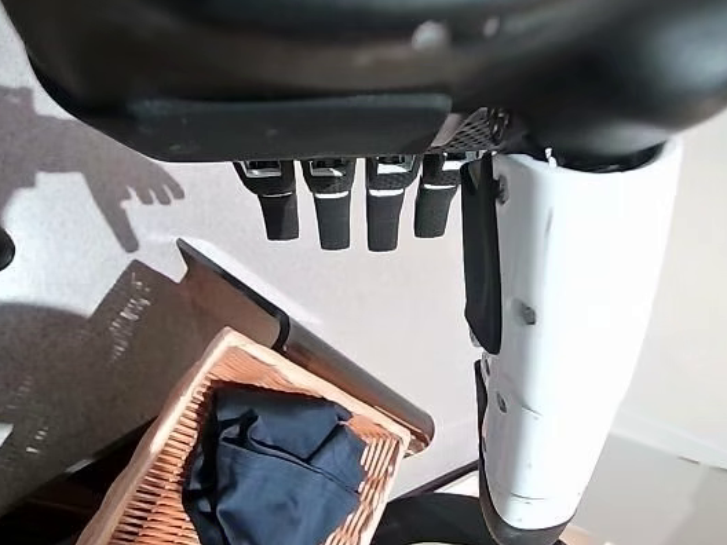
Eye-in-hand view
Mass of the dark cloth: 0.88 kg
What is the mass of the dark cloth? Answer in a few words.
0.88 kg
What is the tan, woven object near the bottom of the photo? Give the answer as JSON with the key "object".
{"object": "wicker basket"}
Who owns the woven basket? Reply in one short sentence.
I can't tell from the photo who owns the basket.
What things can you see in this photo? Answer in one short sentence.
I can see a wicker basket holding dark blue cloth, a black and white robot arm with a black hand, a shiny curved panel, and shadows on a pale surface.
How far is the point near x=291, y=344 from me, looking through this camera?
34.4 centimetres
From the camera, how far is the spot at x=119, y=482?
28.5 centimetres
